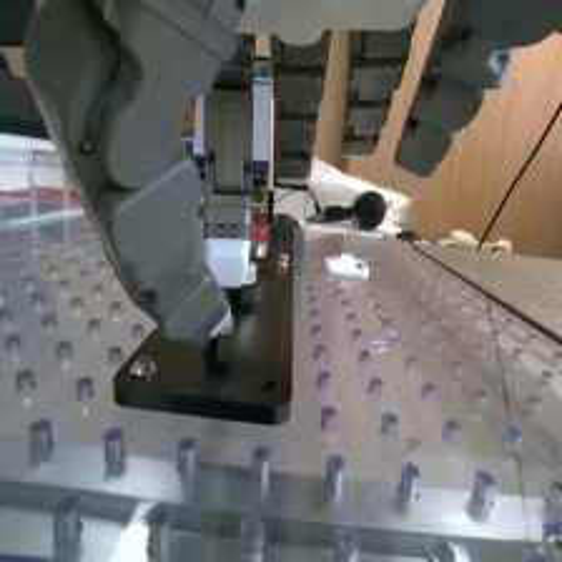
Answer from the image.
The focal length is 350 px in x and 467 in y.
The Euclidean distance from the surface at (523, 387) to the bar @ (252, 377) measures 14 cm.
Measured in 3D, the distance from the surface at (518, 222) to the surface at (405, 465) is 341 cm.
Of the bar @ (252, 377) and the surface at (66, 327), the lower depth value goes to the bar @ (252, 377).
The surface at (66, 327) and the surface at (23, 279) sit about 9 cm from each other.
